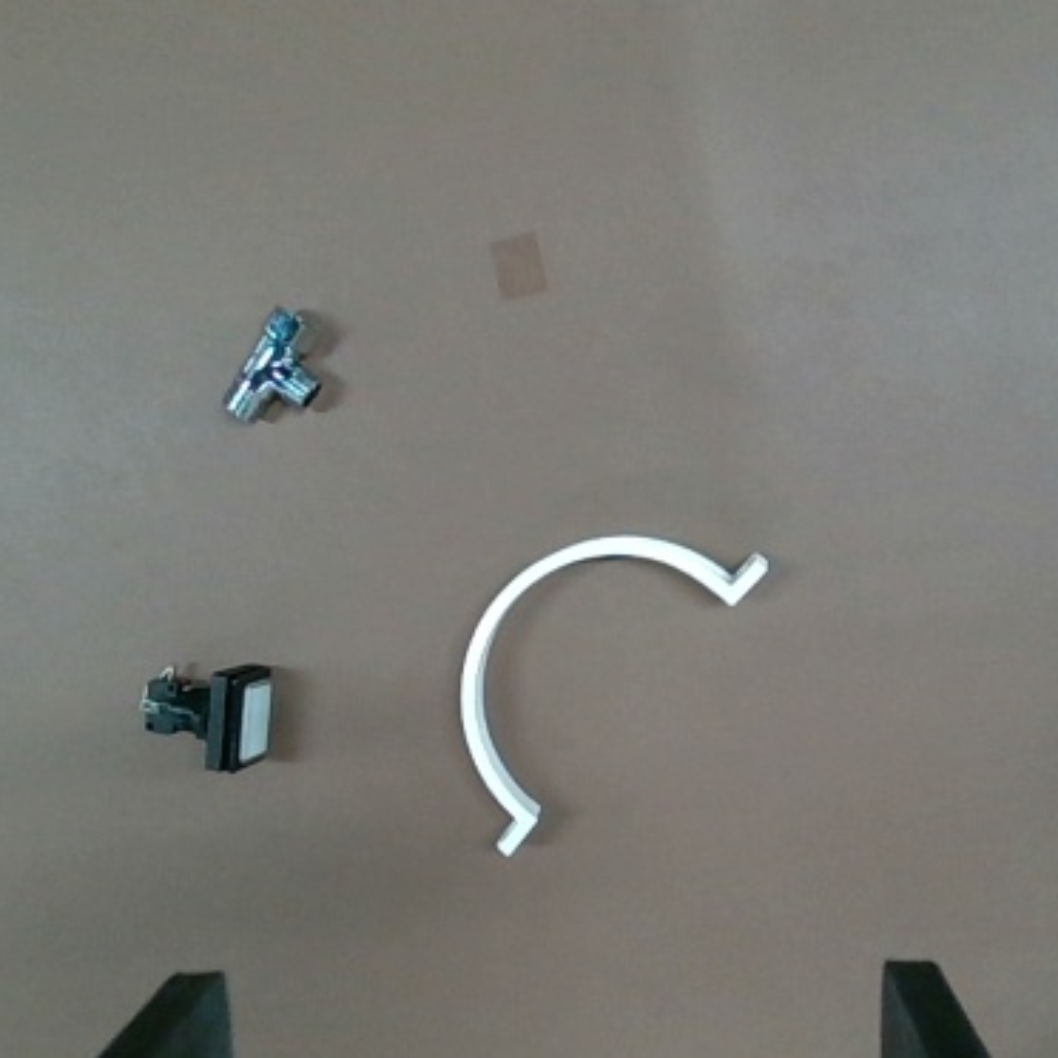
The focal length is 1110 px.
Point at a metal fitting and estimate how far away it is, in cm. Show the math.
Location: (271, 373)
Edge pixels: (247, 356), (317, 394)
Size in pixels = sqrt((317 - 247)**2 + (394 - 356)**2) = 80 px
Real size ~ 3.9 cm
Distance from the camera = focal length * real size / size in pixels = 1110 * 3.9 / 80 = 54.1 cm
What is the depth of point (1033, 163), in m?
0.54
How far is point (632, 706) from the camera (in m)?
0.57
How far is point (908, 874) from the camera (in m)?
0.57
